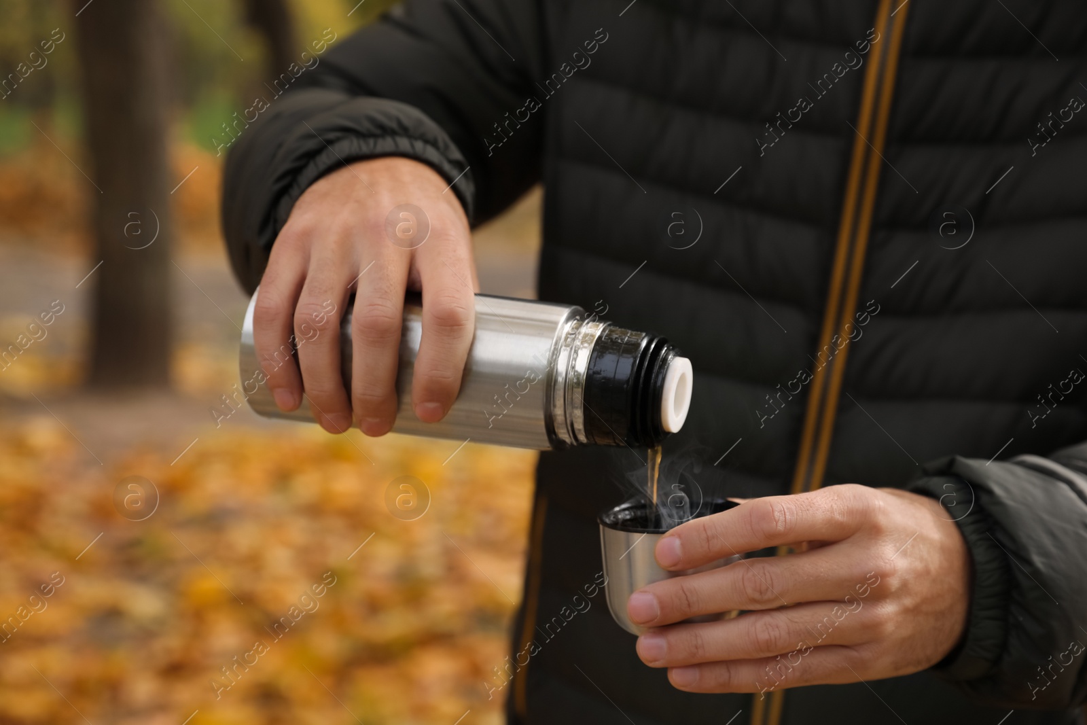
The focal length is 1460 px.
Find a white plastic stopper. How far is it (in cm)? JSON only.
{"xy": [676, 393], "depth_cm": 67.4}
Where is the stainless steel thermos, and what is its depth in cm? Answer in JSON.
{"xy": [530, 378], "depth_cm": 67.2}
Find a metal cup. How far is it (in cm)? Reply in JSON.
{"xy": [639, 559], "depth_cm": 66.3}
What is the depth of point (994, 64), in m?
0.77
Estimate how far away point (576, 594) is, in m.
0.86
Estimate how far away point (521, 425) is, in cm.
67.9
